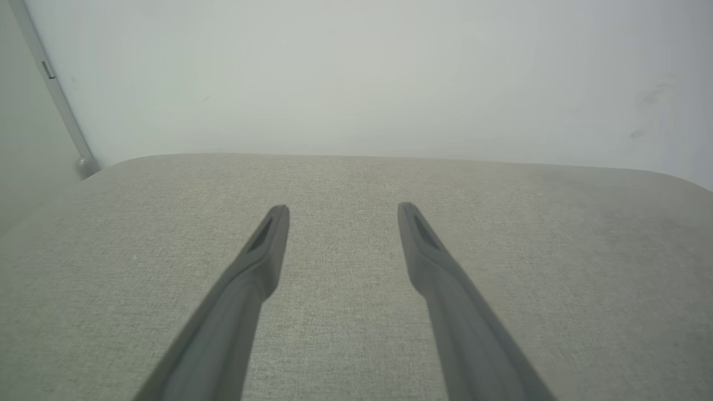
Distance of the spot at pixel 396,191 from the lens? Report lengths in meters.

0.373 meters

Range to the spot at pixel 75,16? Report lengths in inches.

20.4 inches

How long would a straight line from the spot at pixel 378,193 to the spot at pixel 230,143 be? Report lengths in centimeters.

48.9 centimeters

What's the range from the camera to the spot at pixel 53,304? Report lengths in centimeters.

21.2 centimeters

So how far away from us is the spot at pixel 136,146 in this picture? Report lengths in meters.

0.690 meters

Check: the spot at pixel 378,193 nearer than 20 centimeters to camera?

No

